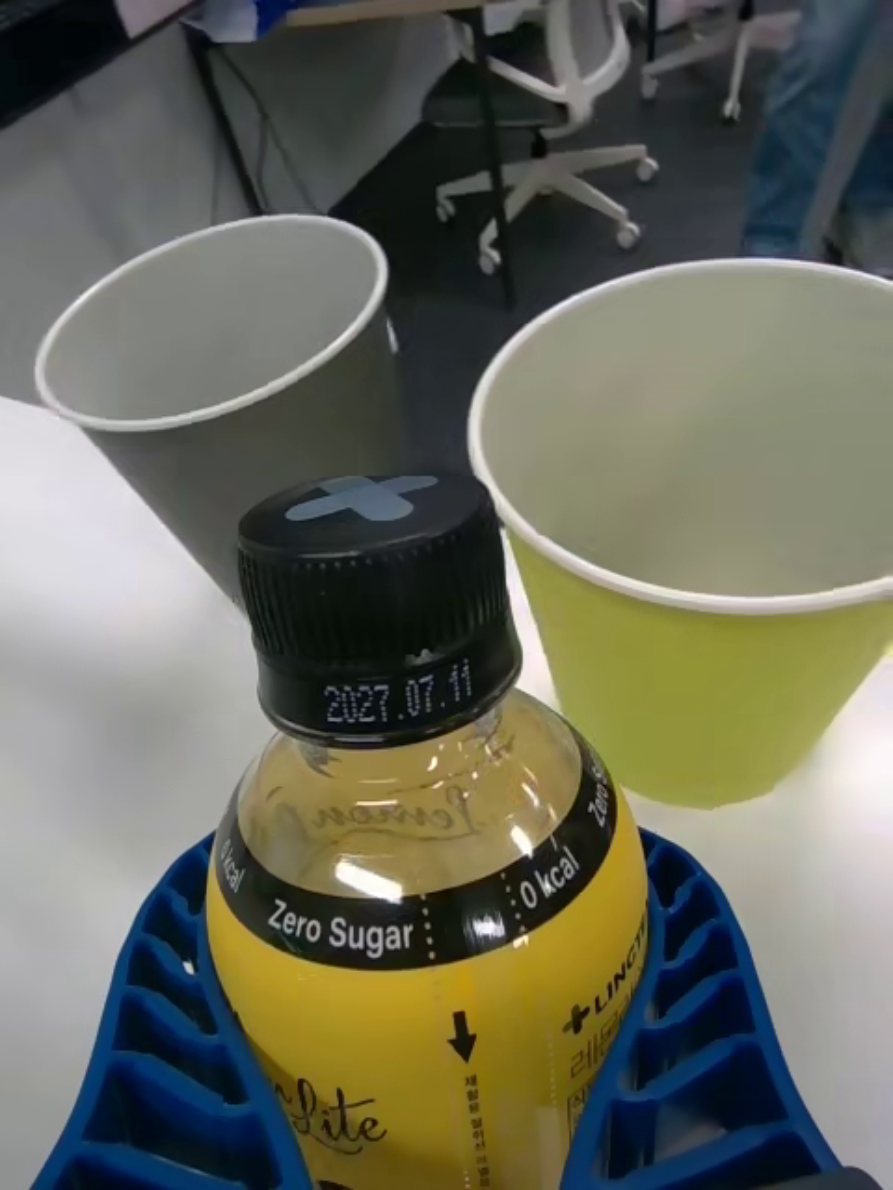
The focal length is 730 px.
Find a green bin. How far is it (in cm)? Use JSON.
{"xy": [707, 612], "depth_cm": 23.8}
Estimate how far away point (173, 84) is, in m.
1.886
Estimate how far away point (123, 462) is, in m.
0.394
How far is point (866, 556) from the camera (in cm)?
36.1
